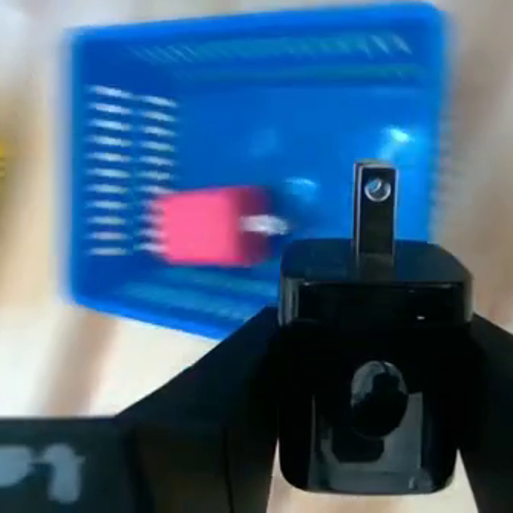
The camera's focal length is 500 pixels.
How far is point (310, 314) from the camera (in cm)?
7.9
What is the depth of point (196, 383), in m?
0.070
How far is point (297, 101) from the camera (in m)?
0.219
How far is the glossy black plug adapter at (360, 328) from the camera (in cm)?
8.1
